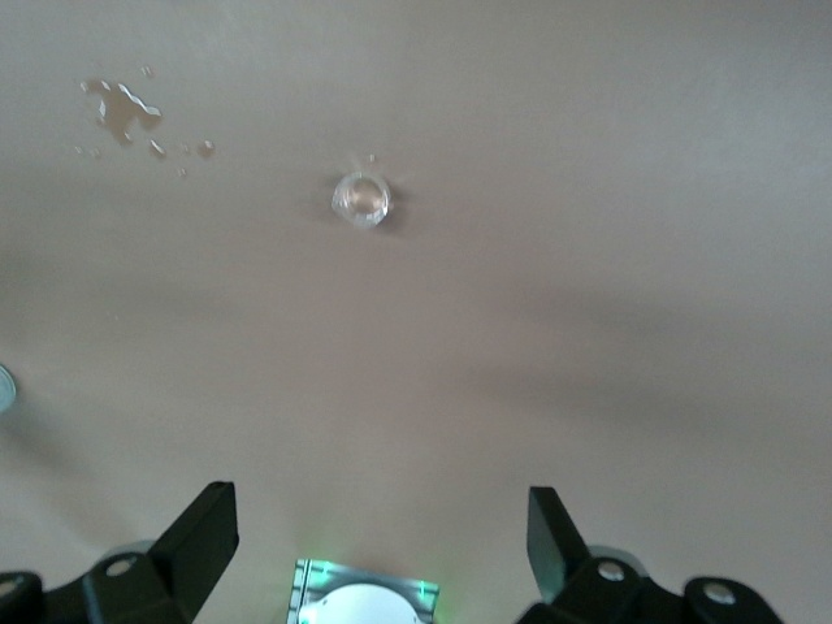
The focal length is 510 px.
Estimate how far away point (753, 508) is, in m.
0.618
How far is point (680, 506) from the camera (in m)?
0.621
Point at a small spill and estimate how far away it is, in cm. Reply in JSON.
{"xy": [120, 107], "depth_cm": 49.4}
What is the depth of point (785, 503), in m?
0.614
